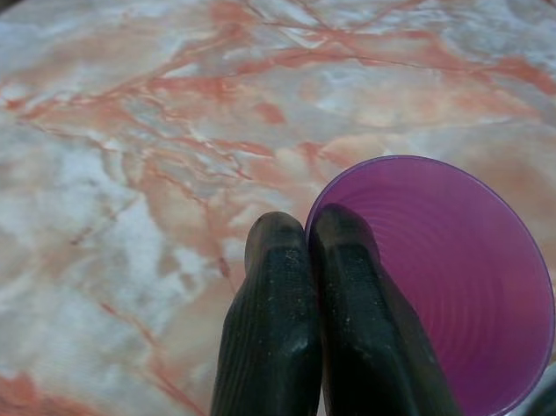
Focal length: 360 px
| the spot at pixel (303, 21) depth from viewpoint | 35.1 cm |
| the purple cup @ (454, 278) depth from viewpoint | 12.2 cm |
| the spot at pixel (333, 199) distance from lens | 11.5 cm |
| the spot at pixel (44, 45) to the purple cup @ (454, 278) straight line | 34.5 cm |
